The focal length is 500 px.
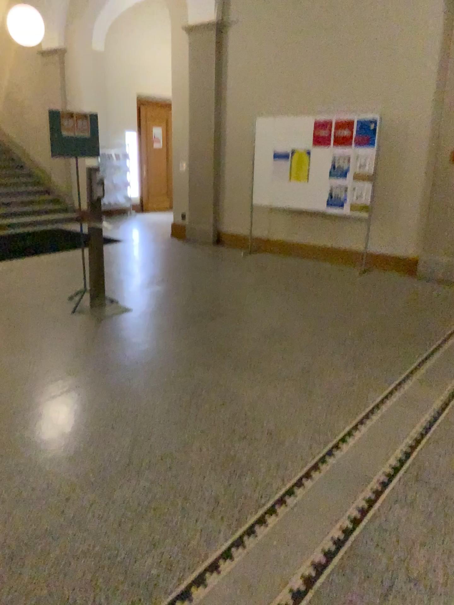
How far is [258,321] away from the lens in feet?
15.7

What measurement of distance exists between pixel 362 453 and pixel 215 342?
5.93 feet

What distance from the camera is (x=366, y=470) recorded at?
2580 mm

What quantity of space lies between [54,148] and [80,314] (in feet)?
5.06

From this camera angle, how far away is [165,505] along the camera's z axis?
2268 mm

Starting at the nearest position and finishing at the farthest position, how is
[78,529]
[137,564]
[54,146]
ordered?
1. [137,564]
2. [78,529]
3. [54,146]

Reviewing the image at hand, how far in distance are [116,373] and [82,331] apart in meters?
0.95

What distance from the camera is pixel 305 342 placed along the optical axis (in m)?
4.31

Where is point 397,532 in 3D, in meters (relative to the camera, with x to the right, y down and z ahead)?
(0.73, 1.01, 2.16)

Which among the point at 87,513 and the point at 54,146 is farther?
the point at 54,146

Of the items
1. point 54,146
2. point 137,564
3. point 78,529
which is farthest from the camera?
point 54,146

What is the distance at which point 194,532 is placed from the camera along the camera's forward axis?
2117mm

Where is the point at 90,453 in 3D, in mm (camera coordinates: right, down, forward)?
(-712, 826, 2637)

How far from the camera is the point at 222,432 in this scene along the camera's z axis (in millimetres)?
2893

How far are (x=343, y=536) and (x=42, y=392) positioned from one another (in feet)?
6.86

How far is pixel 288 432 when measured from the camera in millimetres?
2916

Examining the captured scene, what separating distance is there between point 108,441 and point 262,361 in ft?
4.94

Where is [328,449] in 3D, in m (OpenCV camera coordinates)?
(0.56, 0.84, 2.76)

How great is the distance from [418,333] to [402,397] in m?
1.41

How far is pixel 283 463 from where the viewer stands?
2.62 m

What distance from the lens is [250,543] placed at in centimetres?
206

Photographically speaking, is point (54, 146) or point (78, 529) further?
point (54, 146)
